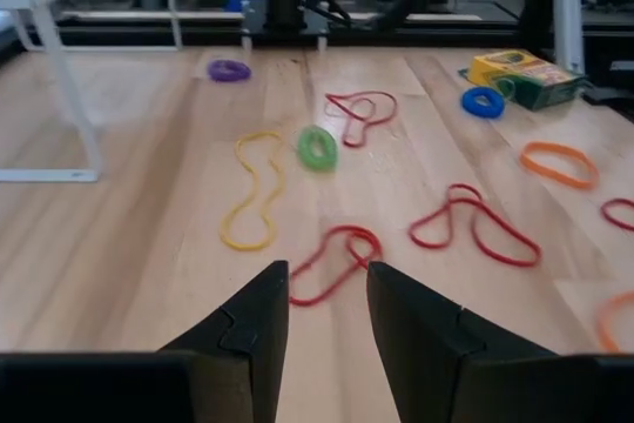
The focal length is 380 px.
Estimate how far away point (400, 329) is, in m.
0.08
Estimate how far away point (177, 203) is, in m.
0.28
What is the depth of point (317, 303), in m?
0.22
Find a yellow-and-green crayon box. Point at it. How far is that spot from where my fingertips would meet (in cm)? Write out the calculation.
Where the fingertips would meet: pixel (330, 281), depth ≈ 11.0 cm
Yellow-and-green crayon box: pixel (535, 84), depth ≈ 39.6 cm
Forward = object depth - fingertip depth = 39.6 - 11.0 = 28.6 cm
Right of the fingertips ≈ 24.3 cm
Down from the fingertips ≈ -15.6 cm
Straight-line distance = √(forward² + right² + down²) = √(28.6² + 24.3² + (-15.6)²) = 40.6 cm
